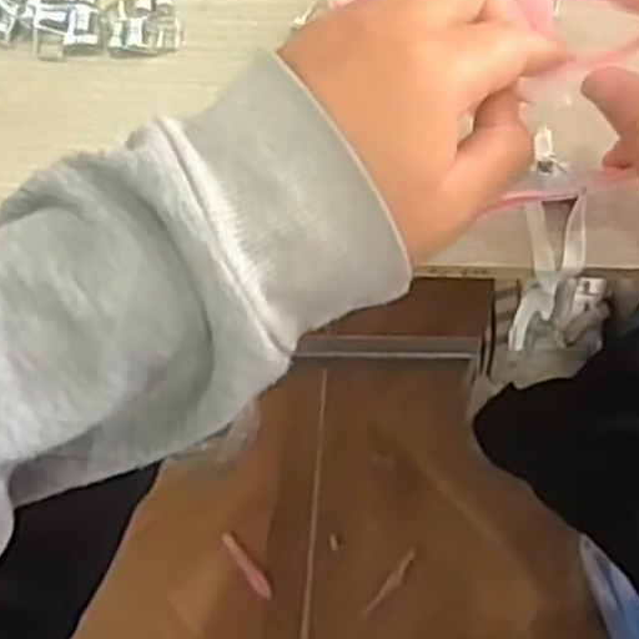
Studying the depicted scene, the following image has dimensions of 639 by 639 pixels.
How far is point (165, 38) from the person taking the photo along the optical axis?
0.44 metres

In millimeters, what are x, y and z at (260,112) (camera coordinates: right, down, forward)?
(-19, -66, 309)

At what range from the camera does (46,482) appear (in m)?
0.37

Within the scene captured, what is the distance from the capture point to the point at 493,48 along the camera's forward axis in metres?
0.31

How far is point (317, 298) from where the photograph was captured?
0.31 m

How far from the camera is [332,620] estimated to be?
112.1cm

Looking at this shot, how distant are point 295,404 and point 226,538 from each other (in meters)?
0.16

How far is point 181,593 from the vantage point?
3.731 feet

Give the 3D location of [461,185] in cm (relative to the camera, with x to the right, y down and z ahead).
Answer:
(4.6, -4.4, 31.3)

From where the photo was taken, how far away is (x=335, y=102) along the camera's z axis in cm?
29.5

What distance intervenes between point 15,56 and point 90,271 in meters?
0.20

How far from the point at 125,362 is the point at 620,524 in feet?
1.38

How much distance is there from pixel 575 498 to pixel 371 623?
0.50 m

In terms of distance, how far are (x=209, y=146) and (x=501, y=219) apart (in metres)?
0.14

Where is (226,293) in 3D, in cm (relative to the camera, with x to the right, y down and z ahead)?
(-2.6, -0.8, 28.9)

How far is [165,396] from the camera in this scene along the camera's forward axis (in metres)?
0.34

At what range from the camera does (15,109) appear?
1.435 feet

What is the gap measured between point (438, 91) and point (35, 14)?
9.28 inches
